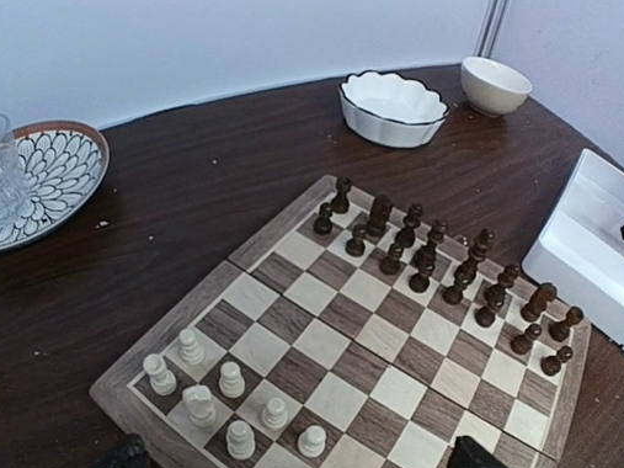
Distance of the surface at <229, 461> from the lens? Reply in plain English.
In camera coordinates, the surface at <229, 461> has a depth of 0.212 metres.
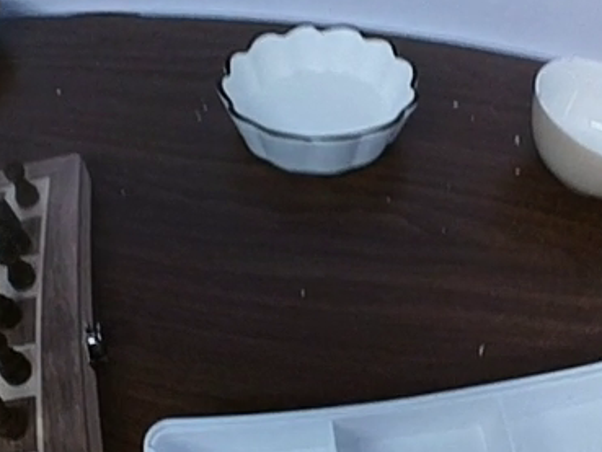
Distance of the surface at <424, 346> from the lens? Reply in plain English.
In camera coordinates, the surface at <424, 346> has a depth of 0.296 metres.
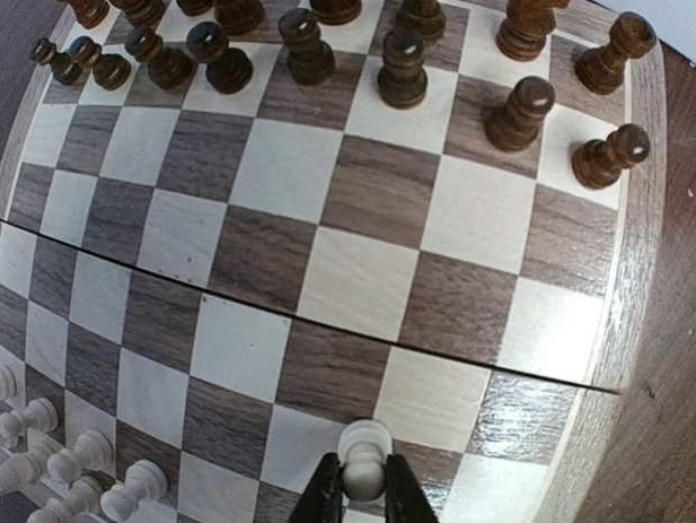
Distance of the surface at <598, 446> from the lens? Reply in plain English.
In camera coordinates, the surface at <598, 446> has a depth of 0.097 metres.
